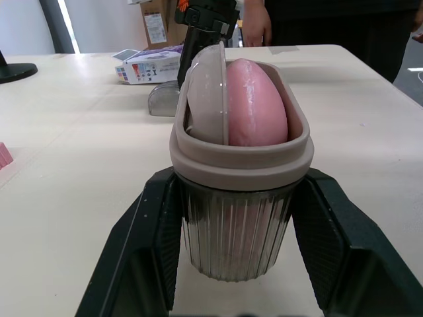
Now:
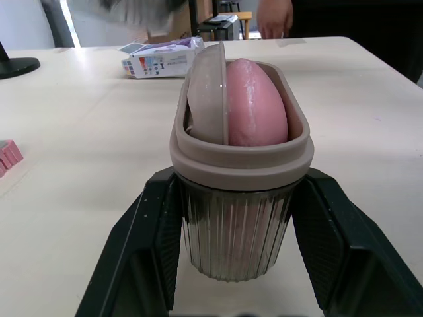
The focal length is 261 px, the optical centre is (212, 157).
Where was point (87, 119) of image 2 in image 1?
[78, 124]
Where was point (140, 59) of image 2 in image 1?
[133, 65]
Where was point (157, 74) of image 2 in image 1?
[150, 80]
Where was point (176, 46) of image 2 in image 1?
[168, 53]
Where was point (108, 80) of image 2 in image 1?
[102, 86]
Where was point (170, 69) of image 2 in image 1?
[163, 75]
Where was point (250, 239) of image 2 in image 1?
on the gripper
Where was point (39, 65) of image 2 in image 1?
[36, 71]
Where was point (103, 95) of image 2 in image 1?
[96, 100]
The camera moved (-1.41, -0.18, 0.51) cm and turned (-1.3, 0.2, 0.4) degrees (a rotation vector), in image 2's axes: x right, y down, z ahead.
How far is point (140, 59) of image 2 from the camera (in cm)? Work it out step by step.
Match in image 1: (133, 65)
Lens distortion: small
Without the rotation = (133, 65) rotated by (1.3, -0.2, -0.4) degrees = (131, 59)
Shift in x = 131 - 140 = -9 px, too small to triangulate
Depth by eye: about 36.4 cm
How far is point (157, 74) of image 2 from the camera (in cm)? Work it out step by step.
Match in image 1: (150, 80)
Lens distortion: small
Without the rotation = (150, 80) rotated by (1.3, -0.2, -0.4) degrees = (148, 74)
Shift in x = 148 - 157 = -9 px, too small to triangulate
Depth by eye: about 37.4 cm
